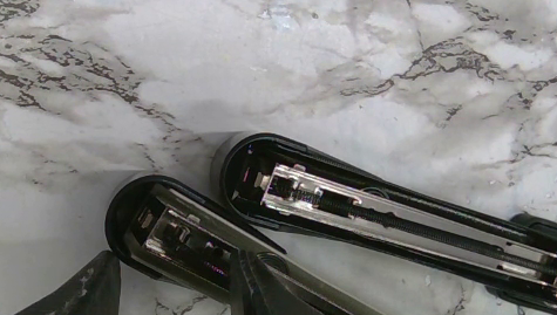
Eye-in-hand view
does the point at (429, 212) exceed 0.3 m in distance from the camera
No.

camera distance: the point at (292, 60) less than the point at (202, 246)?
No.

quick q: the point at (284, 190) under 0.07 m from the cam?
No.

Tell me the distance between the point at (398, 158) and the point at (361, 200). (in m) Reply in plain English.
The point at (398, 158) and the point at (361, 200) are 0.041 m apart.

Quick one: the point at (361, 200) or the point at (398, 158), which is farther out from the camera? Reply in plain English.
Seen from the camera, of the point at (398, 158) and the point at (361, 200) the further one is the point at (398, 158).

How much distance separates the camera from the point at (27, 173) (m)? Reply in plain English.
Measured from the camera, the point at (27, 173) is 0.145 m away.

Now find how far the point at (292, 60) is from the point at (284, 190). (in m) Reply in plain English.
distance from the point at (284, 190) to the point at (292, 60) is roughly 0.048 m

